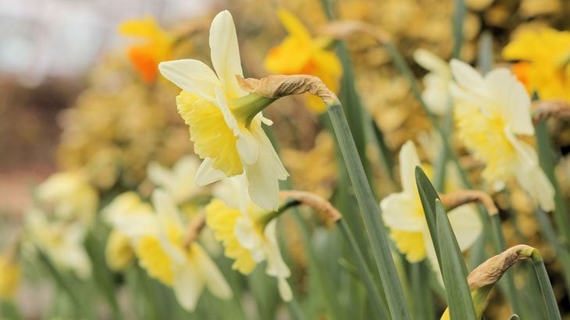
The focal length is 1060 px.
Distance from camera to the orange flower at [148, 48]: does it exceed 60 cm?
Yes
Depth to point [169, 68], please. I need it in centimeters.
About 49.0 cm
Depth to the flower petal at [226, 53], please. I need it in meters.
About 0.500 m
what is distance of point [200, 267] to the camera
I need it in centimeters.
About 74.6 cm
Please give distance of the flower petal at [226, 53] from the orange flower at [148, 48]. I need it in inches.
About 17.1 in
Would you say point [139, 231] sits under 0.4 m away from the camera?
No
